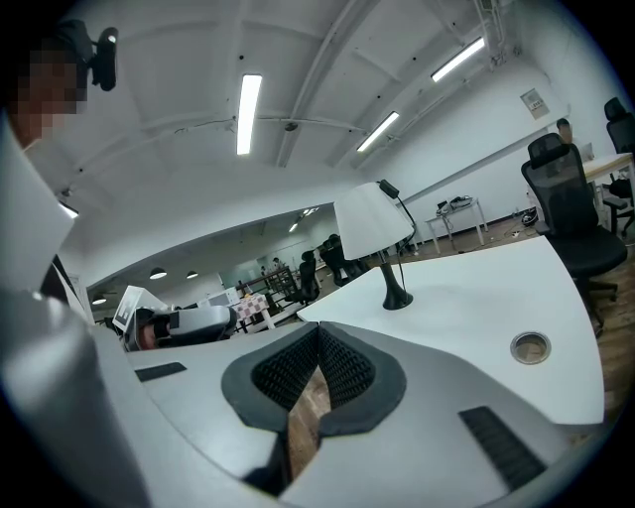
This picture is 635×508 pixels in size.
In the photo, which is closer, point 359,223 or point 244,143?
point 359,223

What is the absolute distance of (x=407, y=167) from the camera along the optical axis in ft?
11.452

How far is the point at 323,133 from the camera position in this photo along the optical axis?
2.938m

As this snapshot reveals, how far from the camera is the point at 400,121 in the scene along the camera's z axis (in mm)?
2681

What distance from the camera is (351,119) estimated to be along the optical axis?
268.8cm

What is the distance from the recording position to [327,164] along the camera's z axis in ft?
13.582

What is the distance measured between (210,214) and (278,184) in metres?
1.693

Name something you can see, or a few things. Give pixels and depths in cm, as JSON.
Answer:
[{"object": "lamp shade", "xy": [372, 220], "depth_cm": 35.3}]

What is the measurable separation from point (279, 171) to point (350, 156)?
217.8 cm

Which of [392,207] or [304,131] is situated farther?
[304,131]

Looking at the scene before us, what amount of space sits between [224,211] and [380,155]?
451.3 cm

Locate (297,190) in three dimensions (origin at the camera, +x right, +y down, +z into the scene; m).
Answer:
(-0.574, -1.500, 3.617)

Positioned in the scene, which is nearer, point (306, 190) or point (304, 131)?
point (304, 131)

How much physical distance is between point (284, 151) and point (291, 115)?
0.984 meters

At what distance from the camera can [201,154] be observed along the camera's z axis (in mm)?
2165

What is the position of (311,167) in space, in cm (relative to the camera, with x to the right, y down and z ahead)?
(-24.8, -228.5, 386.2)

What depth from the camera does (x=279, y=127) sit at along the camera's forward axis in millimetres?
2421

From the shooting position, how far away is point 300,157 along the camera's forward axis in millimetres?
3530
